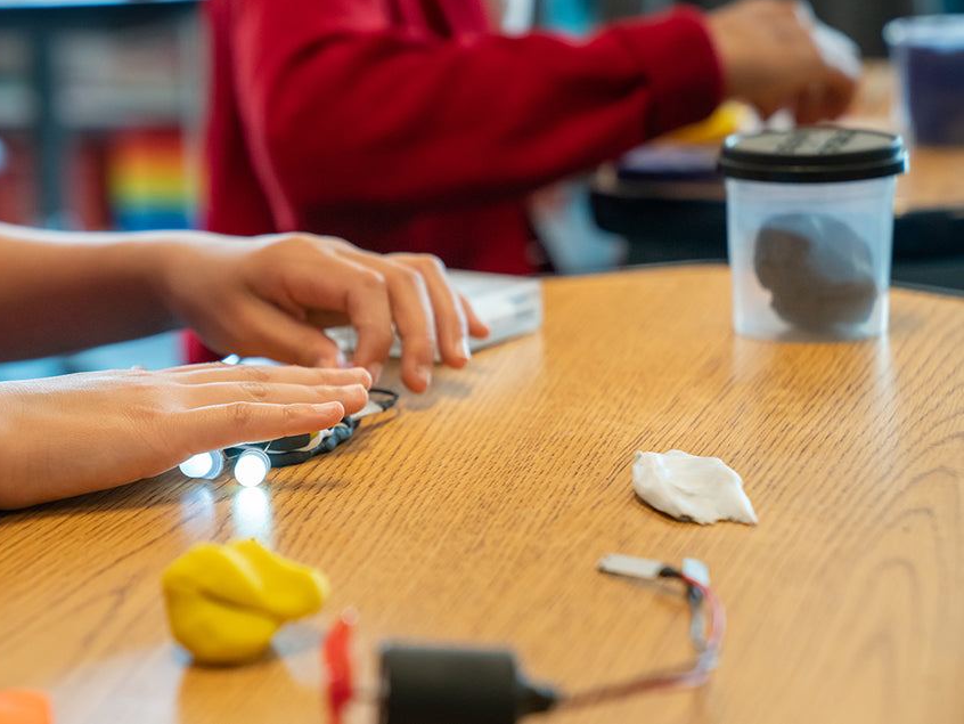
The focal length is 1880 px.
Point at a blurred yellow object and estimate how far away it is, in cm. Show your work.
Location: (236, 599)
Edge pixels: (165, 610), (327, 583)
Apparent span = √((327 - 165)² + (610 - 583)²) = 164 px
Actual span ≈ 4.8 cm
Distance = focal length × actual span / apparent span = 1880 × 4.8 / 164 = 55.0 cm
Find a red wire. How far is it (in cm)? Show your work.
Location: (668, 677)
Edge pixels: (563, 707), (724, 621)
Apparent span = √((724 - 563)² + (707 - 621)²) = 183 px
Actual span ≈ 5.2 cm
Distance = focal length × actual span / apparent span = 1880 × 5.2 / 183 = 53.4 cm
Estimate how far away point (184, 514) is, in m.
0.644
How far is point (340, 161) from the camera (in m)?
1.083
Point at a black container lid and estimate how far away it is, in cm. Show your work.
Location: (813, 154)
Edge pixels: (721, 156), (906, 154)
Apparent span = √((906 - 721)² + (156 - 154)²) = 185 px
Actual span ≈ 7.7 cm
Distance = focal length × actual span / apparent span = 1880 × 7.7 / 185 = 78.2 cm
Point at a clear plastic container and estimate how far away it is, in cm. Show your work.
Location: (811, 230)
Edge pixels: (805, 339), (816, 128)
Apparent span = √((816 - 805)² + (339 - 128)²) = 211 px
Actual span ≈ 9.0 cm
Distance = focal length × actual span / apparent span = 1880 × 9.0 / 211 = 80.2 cm
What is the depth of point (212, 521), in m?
0.638
